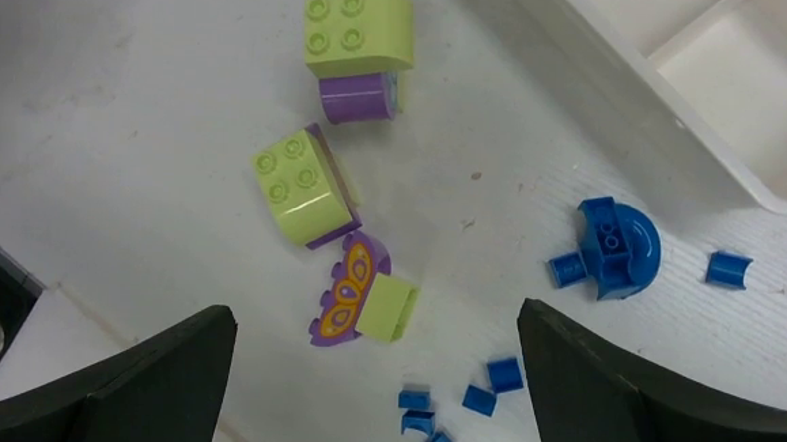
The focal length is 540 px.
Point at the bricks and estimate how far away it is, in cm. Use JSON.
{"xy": [292, 184], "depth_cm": 25.8}
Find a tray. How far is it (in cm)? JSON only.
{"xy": [596, 23], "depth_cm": 22.9}
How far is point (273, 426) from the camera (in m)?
0.307
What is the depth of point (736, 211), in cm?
26.8
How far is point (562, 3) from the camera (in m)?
0.242
